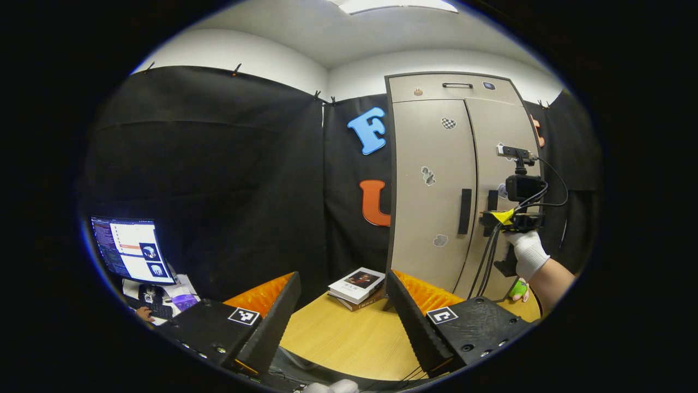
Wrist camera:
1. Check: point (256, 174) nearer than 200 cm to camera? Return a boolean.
True
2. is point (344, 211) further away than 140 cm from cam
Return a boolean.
False
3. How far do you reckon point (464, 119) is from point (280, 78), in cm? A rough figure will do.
156 cm.
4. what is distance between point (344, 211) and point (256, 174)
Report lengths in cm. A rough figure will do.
61 cm.
